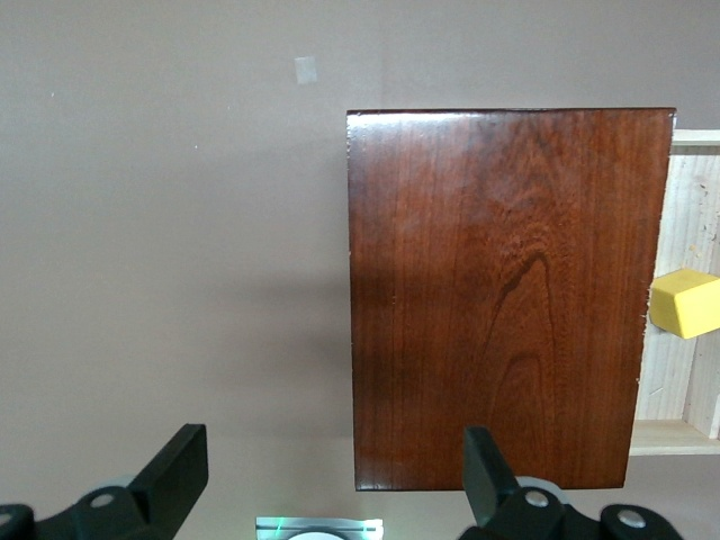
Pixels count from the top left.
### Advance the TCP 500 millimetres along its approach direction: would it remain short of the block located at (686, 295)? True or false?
False.

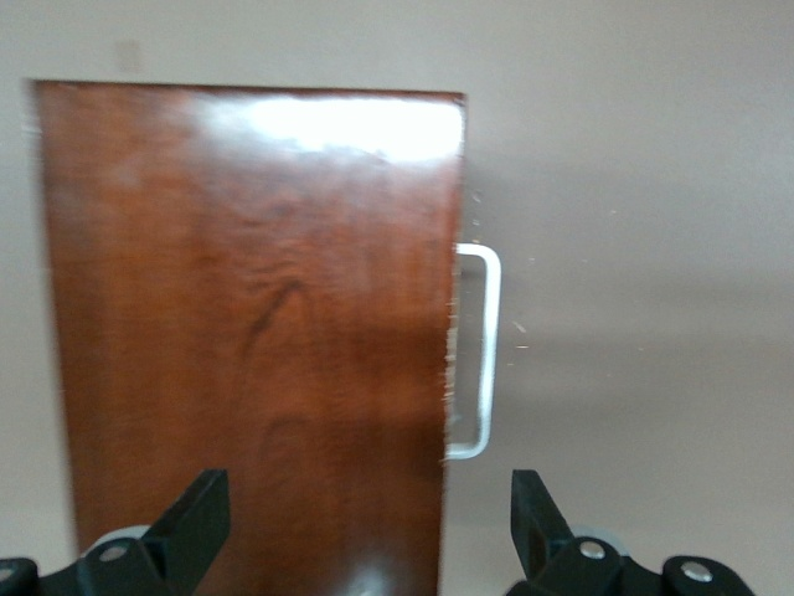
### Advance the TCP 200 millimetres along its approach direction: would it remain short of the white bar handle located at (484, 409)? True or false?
True.

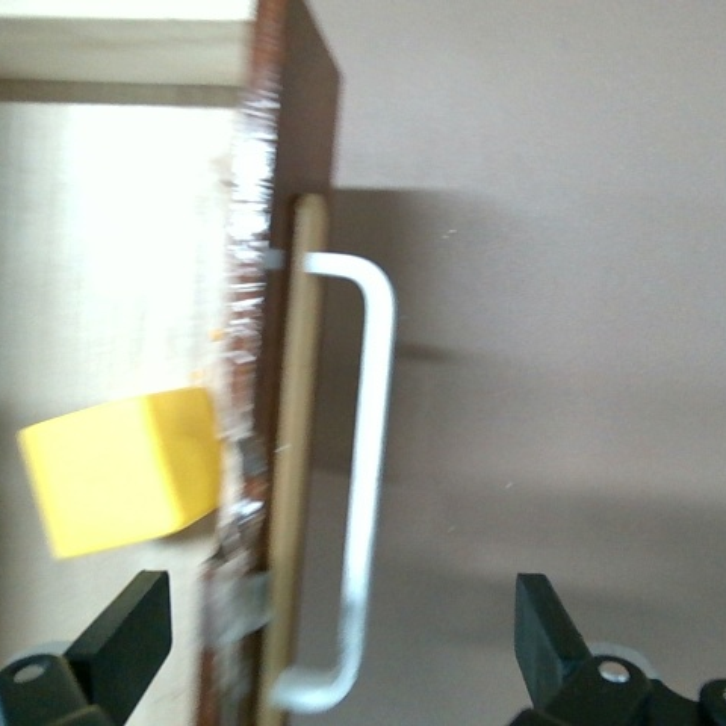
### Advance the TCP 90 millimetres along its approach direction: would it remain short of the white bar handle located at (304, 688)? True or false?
False.

